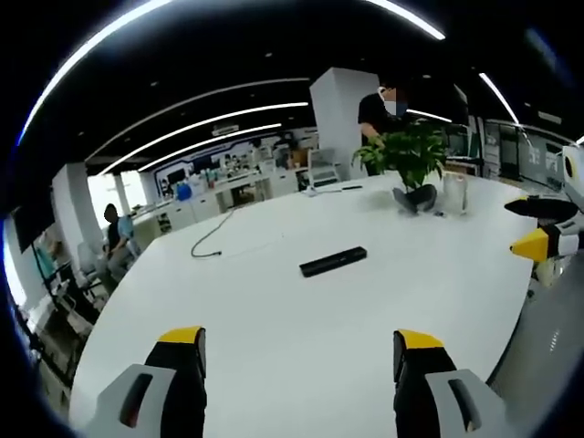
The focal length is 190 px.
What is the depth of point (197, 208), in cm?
234.0
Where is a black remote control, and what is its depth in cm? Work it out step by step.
Position in the image: (333, 261)
Edge pixels: (301, 272), (366, 251)
Size in pixels = √((366 − 301)² + (272 − 251)²) = 68 px
Actual size ≈ 15.0 cm
Depth = focal length × actual size / size in pixels = 190 × 15.0 / 68 = 41.9 cm
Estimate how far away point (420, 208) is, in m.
0.58
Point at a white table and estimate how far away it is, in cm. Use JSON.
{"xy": [274, 310], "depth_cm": 32.0}
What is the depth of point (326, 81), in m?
2.45
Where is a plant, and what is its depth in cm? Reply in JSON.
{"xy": [406, 155], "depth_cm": 56.3}
